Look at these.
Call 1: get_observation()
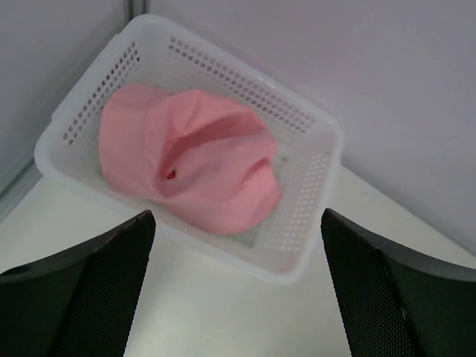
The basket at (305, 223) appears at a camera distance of 15.8 in.
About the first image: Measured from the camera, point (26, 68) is 13.3 in away.
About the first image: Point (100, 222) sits 15.9 in from the camera.
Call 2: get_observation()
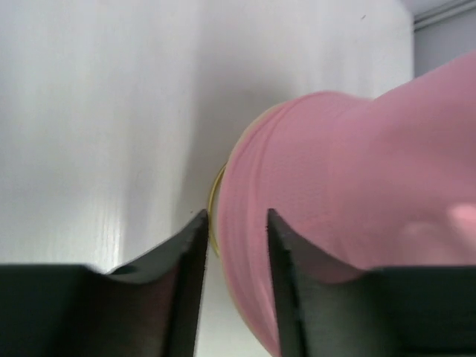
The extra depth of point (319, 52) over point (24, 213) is 9.0 in.
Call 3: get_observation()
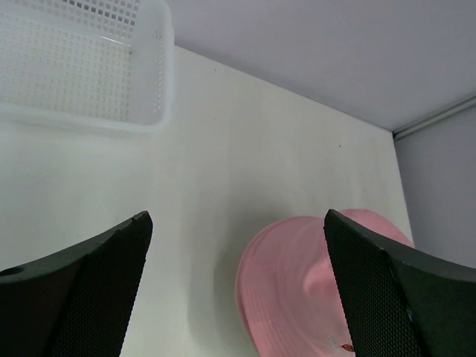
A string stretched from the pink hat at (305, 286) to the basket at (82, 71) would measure 18.9 in.
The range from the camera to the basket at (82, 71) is 18.9 in.
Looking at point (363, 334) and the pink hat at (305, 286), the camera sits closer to point (363, 334).
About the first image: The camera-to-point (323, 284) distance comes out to 19.1 in.
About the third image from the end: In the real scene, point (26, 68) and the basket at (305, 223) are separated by 15.5 in, point to point.
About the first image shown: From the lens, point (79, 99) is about 13.5 in away.
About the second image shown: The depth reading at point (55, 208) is 7.8 in.
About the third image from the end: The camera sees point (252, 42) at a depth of 16.3 in.
